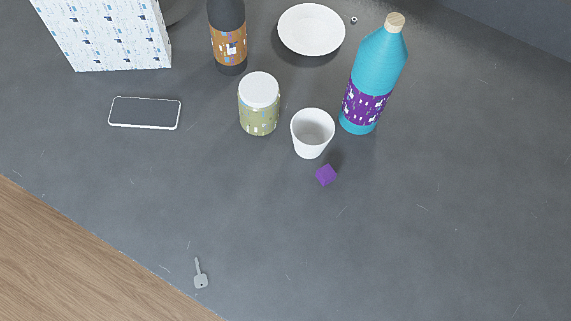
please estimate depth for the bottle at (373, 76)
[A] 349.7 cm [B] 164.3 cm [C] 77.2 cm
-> C
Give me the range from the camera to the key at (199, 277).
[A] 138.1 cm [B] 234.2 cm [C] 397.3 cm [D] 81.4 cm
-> D
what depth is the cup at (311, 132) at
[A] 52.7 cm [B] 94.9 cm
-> B
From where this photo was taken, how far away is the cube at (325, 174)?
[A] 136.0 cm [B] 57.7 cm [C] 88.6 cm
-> C
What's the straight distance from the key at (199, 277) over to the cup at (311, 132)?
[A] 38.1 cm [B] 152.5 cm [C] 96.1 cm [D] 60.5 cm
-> A
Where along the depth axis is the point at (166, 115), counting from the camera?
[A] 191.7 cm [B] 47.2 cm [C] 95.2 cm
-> C
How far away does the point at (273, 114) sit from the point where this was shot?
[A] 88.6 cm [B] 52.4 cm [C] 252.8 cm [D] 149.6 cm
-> A
